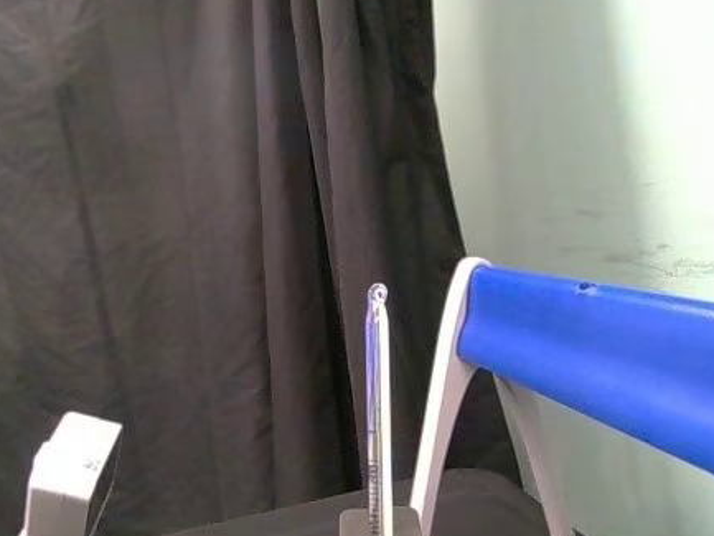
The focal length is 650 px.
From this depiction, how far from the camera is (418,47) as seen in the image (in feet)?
3.242

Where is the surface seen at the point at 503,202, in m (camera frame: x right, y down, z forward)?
(0.264, -0.118, 1.185)

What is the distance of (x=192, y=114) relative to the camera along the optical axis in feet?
3.707

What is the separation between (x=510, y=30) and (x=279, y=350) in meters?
0.644

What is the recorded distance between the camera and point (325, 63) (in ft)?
3.004

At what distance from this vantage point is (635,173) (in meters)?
0.855

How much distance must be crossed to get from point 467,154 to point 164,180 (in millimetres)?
580

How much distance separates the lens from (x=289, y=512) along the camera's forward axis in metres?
0.696

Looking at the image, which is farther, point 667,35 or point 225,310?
point 225,310

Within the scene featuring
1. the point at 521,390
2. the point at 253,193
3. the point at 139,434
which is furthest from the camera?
the point at 139,434

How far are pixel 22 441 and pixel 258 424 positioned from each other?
48.7 centimetres

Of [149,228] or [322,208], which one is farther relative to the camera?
[149,228]

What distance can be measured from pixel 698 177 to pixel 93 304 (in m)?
0.986

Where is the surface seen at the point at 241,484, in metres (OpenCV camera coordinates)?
(-0.205, 0.384, 1.133)

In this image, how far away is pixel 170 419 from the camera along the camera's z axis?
1.181m

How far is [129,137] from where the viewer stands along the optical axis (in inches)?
45.04

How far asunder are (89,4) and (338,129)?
55.9 cm

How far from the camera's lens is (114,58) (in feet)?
3.720

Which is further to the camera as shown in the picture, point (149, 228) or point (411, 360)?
point (149, 228)

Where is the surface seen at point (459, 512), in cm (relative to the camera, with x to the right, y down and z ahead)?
(10.5, 25.1, 65.9)

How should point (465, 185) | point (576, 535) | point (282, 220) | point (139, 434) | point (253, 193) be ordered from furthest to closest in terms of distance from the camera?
point (465, 185), point (139, 434), point (253, 193), point (282, 220), point (576, 535)

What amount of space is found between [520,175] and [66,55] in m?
0.819

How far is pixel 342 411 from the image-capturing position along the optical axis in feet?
3.448
